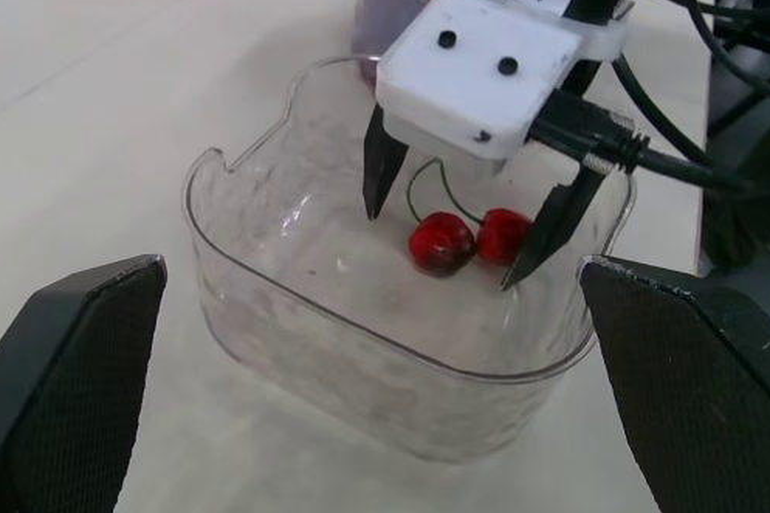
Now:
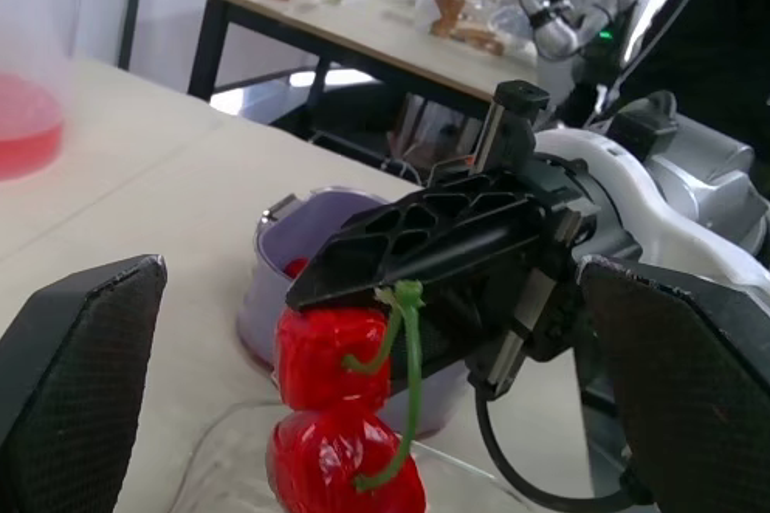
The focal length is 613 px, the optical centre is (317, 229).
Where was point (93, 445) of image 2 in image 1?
on the gripper
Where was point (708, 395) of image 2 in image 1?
on the gripper
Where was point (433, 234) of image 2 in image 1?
moved
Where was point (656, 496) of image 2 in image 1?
on the gripper
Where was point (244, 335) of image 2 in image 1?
[358, 50]
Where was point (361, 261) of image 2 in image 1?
moved
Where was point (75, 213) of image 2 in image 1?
out of view
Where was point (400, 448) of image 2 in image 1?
moved
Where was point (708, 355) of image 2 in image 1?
on the gripper
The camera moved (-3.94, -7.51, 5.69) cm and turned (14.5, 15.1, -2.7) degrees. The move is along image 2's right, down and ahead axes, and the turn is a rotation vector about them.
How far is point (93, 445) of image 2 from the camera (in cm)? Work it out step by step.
Same point in image 1: it moves with the camera, so can't triangulate
Depth by eye ≈ 7.1 cm
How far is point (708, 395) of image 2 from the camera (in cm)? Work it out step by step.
Same point in image 1: it moves with the camera, so can't triangulate
Depth by eye ≈ 6.8 cm
